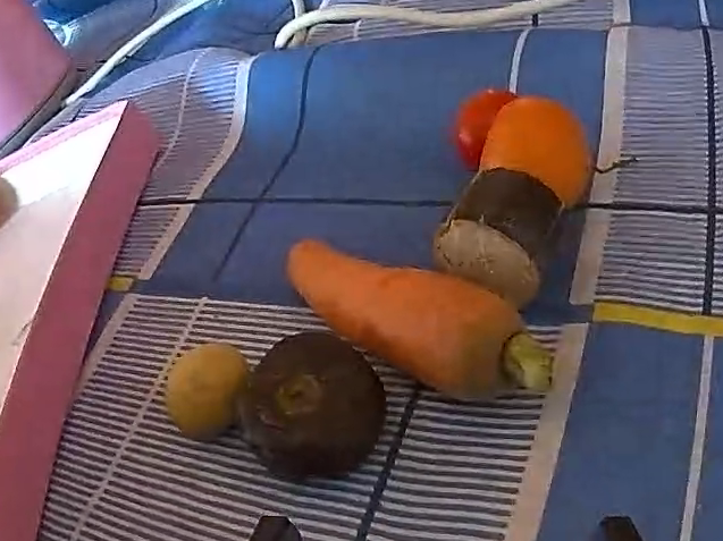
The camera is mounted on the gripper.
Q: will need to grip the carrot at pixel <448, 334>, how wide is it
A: 1.1 in
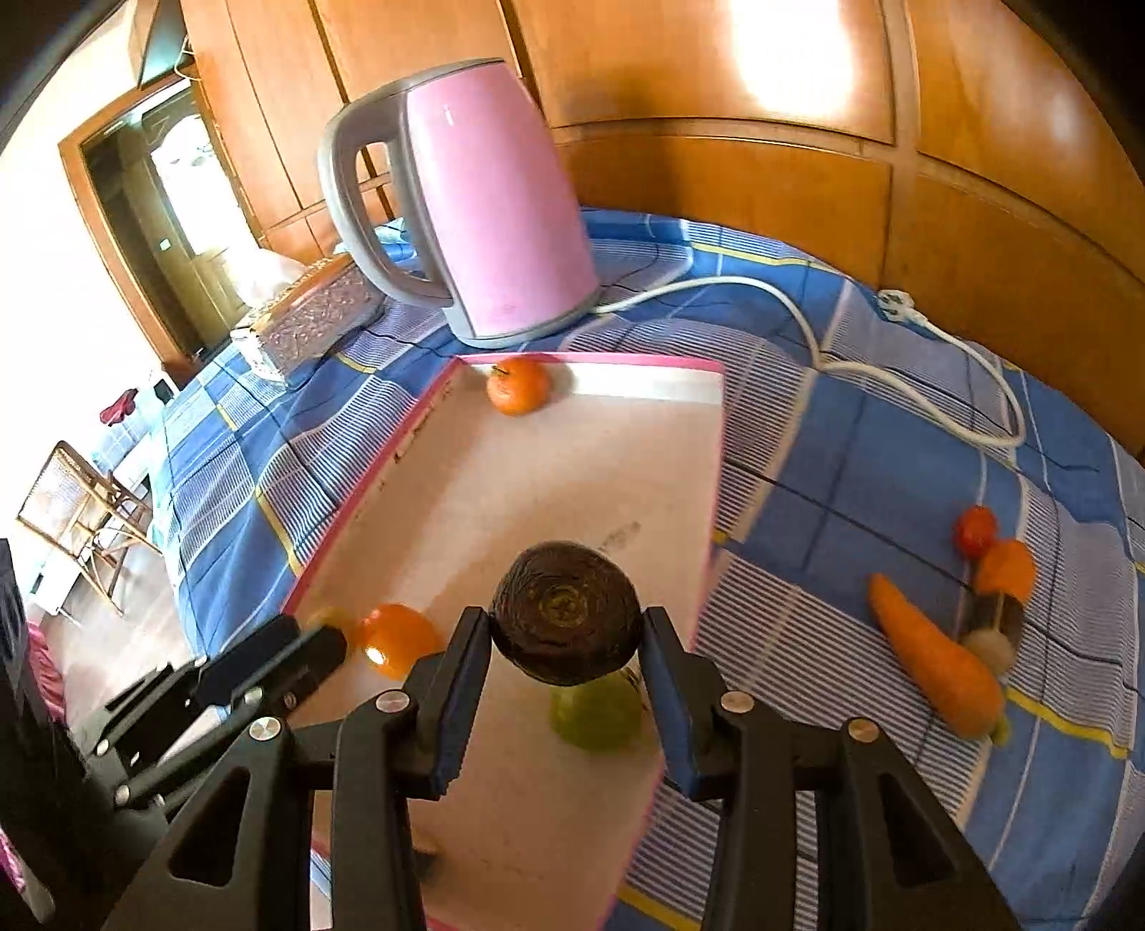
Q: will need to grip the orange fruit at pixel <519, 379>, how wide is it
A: 1.5 in
